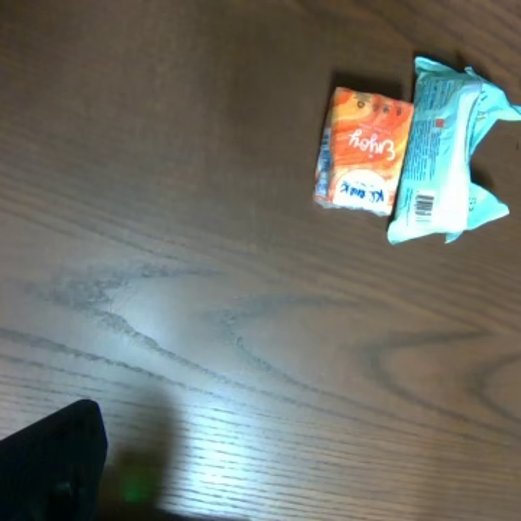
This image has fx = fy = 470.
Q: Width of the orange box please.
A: 2.1in
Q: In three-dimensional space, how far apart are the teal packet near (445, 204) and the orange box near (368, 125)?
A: 2.9in
